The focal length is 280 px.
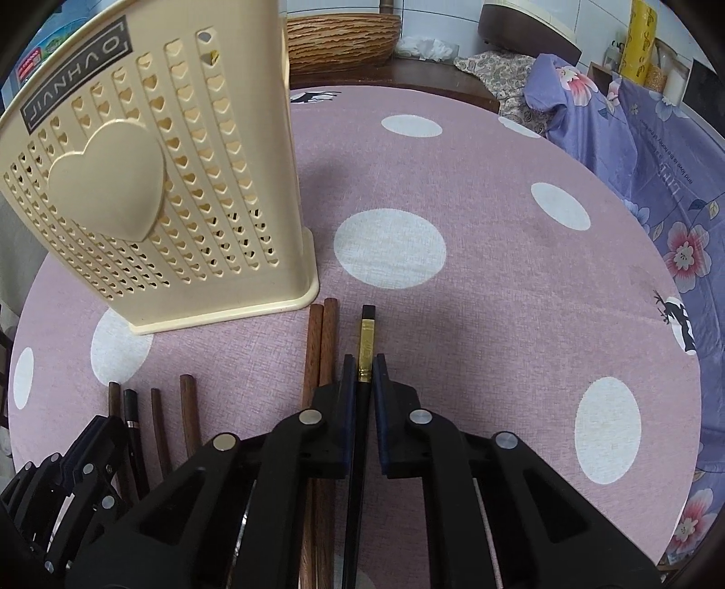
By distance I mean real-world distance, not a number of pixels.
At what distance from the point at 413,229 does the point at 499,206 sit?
82mm

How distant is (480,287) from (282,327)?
0.113 metres

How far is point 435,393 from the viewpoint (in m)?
0.121

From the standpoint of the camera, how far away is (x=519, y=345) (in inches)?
5.25

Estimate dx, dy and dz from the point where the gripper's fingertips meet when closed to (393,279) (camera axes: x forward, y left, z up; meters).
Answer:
(0.027, -0.016, 0.044)

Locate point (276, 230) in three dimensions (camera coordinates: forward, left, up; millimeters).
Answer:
(101, 33, 24)

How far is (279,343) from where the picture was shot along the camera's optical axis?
135 millimetres

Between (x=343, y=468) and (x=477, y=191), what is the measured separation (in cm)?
21.9

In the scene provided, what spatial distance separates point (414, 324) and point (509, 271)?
7.7 cm

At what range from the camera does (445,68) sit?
1.767 ft

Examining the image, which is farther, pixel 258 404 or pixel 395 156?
pixel 395 156

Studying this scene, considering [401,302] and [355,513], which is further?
[401,302]

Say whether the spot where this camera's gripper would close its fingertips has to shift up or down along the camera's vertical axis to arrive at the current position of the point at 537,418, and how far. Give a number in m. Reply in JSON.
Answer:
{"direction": "down", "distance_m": 0.027}

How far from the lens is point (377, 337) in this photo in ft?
0.451

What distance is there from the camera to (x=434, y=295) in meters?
0.151

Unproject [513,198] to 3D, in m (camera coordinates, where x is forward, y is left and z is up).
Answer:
(0.206, -0.129, 0.082)

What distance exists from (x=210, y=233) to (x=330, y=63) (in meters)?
0.550

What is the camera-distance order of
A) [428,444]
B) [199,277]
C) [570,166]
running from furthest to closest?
[570,166] > [199,277] > [428,444]

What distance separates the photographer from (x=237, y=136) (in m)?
0.064

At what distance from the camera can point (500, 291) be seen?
0.153m

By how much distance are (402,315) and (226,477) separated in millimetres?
113

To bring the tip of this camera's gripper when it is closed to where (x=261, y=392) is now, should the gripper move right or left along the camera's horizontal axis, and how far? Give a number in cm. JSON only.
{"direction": "left", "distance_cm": 4.9}

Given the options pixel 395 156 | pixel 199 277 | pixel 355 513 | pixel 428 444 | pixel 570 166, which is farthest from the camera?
pixel 570 166

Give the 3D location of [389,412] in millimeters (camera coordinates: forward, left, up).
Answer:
(80, -8, -37)

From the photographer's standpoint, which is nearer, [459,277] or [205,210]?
[205,210]

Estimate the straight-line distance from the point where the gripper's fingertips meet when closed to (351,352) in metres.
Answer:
0.011

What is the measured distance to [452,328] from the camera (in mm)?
140
